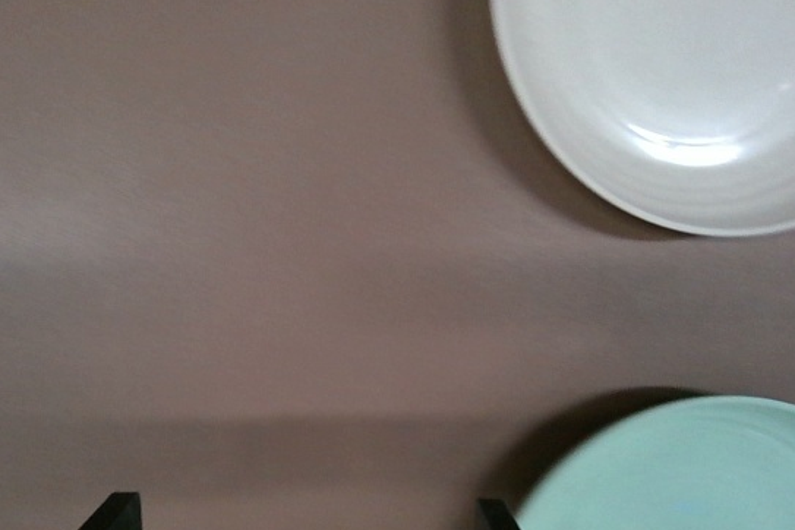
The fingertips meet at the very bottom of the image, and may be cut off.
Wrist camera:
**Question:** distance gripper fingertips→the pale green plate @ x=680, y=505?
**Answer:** 19.1 centimetres

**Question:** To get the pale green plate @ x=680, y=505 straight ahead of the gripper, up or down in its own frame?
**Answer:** down

